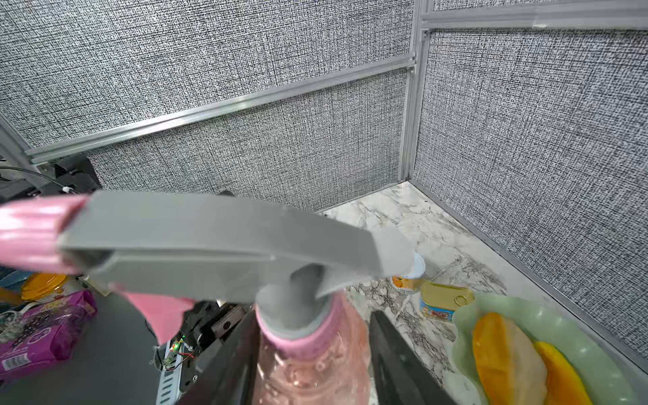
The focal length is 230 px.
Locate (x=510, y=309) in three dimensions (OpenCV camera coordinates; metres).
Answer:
(0.373, 0.201, 0.433)

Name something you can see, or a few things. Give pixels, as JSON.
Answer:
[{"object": "grey-and-pink nozzle", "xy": [217, 244]}]

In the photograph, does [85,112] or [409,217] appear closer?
[85,112]

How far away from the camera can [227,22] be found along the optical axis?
1.710ft

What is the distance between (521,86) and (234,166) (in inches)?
28.34

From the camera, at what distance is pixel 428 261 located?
596 mm

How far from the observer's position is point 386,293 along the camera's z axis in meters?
0.547

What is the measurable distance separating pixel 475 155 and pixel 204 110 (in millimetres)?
723

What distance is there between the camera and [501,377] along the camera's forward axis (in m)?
0.343

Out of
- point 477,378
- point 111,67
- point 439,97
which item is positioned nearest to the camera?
point 477,378

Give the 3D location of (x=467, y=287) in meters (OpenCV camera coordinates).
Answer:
(0.355, 0.197, 0.528)

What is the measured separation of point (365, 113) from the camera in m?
0.739

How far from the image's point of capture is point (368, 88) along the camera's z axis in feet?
2.300

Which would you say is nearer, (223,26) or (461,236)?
(223,26)

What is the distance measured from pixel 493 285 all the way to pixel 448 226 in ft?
0.615

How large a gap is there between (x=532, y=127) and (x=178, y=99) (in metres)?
0.802

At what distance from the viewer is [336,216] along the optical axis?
2.564ft

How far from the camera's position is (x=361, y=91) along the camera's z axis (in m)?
0.700
